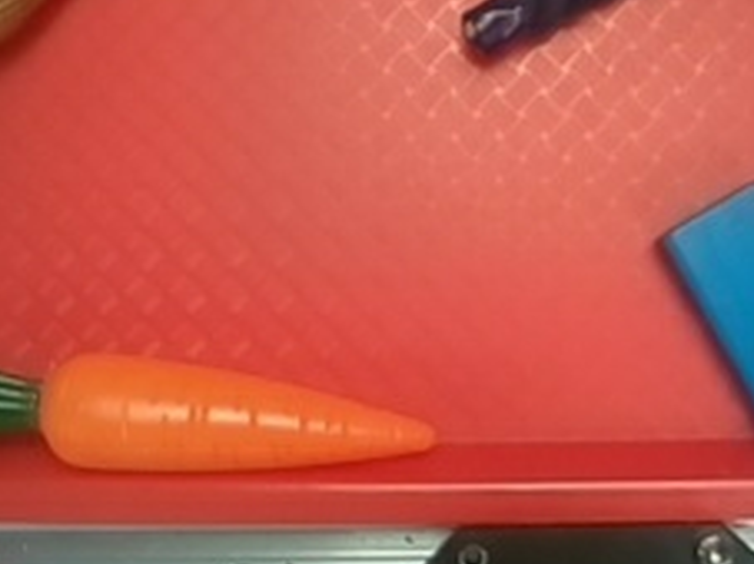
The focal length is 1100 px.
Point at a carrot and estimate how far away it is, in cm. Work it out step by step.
Pixel: (141, 416)
Edge pixels: (169, 468), (173, 362)
Size in pixels = sqrt((173 - 169)**2 + (468 - 362)**2) = 106 px
Actual size ~ 2.6 cm
Depth = focal length * actual size / size in pixels = 1100 * 2.6 / 106 = 27.0 cm
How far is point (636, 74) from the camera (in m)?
0.287
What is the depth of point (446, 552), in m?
0.272
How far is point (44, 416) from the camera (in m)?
0.263
